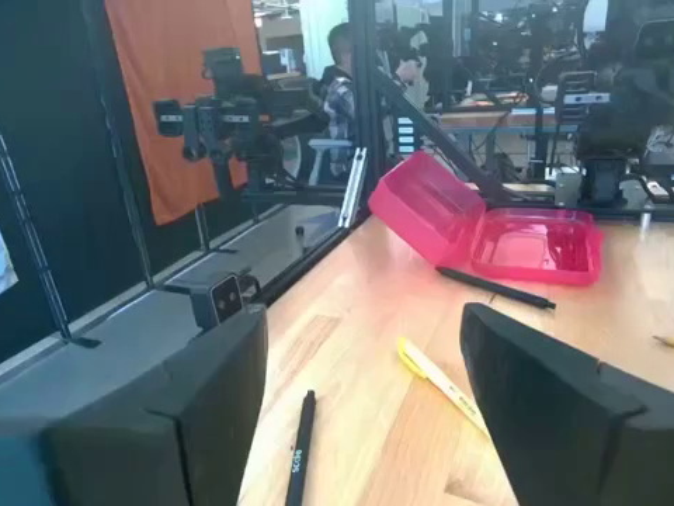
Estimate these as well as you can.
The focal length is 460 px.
Is pixel (382, 26) more distant from the camera than 100 centimetres? Reply YES or NO. -> NO
How far is pixel (382, 26) from pixel (282, 21)? -> roughly 322.1 centimetres
Determine whether pixel (416, 144) is located at a distance greater than 50 centimetres from the camera. Reply YES or NO. -> YES
